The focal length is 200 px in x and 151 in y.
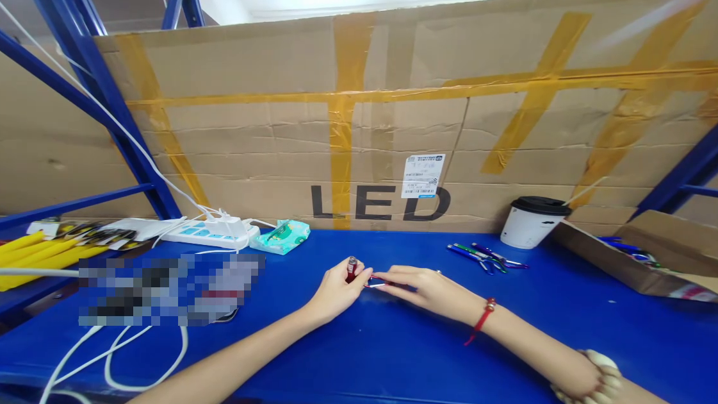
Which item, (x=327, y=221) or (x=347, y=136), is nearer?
(x=347, y=136)

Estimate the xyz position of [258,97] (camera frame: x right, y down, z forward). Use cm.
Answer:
(-19.5, -26.6, 37.8)

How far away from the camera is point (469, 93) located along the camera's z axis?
0.398 metres

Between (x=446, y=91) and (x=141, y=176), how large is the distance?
0.684 meters

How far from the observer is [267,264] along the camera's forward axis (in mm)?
389

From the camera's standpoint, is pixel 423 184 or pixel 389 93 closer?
pixel 389 93

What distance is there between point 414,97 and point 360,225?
1.226ft

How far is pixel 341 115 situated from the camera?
15.90 inches

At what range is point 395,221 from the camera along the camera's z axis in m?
0.545

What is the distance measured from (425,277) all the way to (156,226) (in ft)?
1.980

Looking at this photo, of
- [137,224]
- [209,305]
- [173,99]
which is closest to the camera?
[209,305]

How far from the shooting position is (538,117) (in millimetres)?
424

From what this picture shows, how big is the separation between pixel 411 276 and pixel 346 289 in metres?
0.087

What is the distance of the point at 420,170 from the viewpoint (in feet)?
1.543

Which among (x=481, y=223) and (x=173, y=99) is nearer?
(x=173, y=99)

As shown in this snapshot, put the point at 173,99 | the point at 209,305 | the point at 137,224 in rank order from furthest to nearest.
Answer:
the point at 137,224 → the point at 173,99 → the point at 209,305

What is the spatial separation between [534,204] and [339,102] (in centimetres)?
47.1

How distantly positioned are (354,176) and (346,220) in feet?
0.514

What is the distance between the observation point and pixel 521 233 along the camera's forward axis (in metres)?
0.490

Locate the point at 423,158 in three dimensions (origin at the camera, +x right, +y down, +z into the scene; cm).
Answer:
(13.0, -11.9, 45.4)

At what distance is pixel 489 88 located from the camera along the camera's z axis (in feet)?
1.302

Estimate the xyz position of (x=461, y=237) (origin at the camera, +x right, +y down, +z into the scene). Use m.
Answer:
(0.241, 0.113, 0.526)

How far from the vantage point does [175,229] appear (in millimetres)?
436
